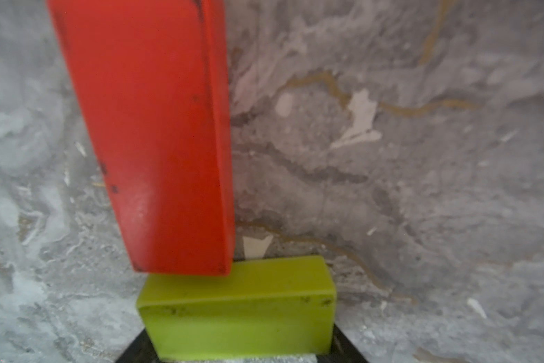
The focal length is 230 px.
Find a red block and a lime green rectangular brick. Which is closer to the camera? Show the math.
Red block: at (143, 45), depth ≈ 4.2 cm
Lime green rectangular brick: at (265, 310), depth ≈ 7.0 cm
Compare the depths: 4.2 < 7.0
Answer: red block
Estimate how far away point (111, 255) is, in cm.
8.8
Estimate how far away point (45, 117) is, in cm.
6.5
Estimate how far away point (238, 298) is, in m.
0.069
